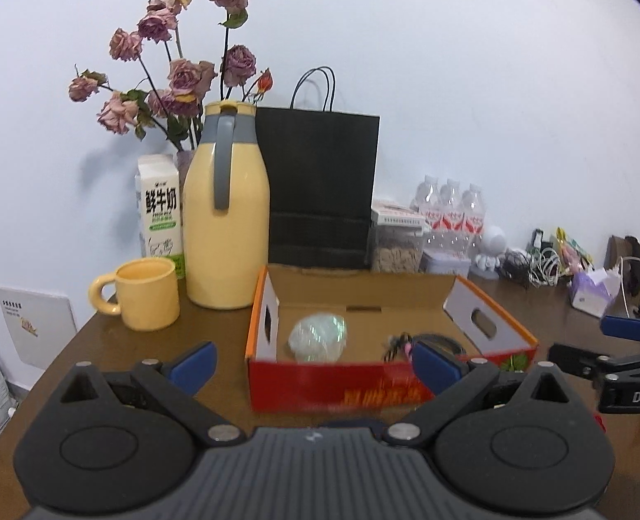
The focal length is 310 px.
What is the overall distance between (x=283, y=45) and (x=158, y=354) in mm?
637

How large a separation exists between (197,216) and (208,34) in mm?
462

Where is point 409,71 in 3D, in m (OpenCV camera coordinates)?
(0.208, -0.434, 0.591)

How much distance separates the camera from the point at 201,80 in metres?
0.391

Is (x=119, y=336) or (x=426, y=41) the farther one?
(x=426, y=41)

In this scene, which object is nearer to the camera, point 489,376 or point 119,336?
point 489,376

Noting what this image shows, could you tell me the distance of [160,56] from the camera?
0.516 metres

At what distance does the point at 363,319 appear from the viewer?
466 millimetres

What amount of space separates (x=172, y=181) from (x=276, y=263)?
24.9 centimetres

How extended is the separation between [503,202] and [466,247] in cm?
19.0

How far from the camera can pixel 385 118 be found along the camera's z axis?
62.8cm

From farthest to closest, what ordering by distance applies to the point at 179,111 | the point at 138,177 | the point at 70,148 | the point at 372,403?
1. the point at 70,148
2. the point at 138,177
3. the point at 179,111
4. the point at 372,403

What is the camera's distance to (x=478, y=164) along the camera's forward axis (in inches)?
26.75

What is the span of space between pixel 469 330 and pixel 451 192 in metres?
0.373

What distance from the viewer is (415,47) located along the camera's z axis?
1.869 ft

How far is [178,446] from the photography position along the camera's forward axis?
50 millimetres

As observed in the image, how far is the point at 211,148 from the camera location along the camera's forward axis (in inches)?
15.50

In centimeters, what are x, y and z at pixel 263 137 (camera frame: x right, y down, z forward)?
(-10.2, -22.4, 52.5)

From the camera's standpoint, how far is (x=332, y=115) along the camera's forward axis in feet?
1.701

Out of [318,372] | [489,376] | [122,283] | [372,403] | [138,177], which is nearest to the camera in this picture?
[489,376]

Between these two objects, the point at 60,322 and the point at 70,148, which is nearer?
the point at 70,148

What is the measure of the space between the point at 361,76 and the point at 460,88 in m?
0.253

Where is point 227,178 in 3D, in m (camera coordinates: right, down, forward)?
(-0.116, -0.103, 0.365)
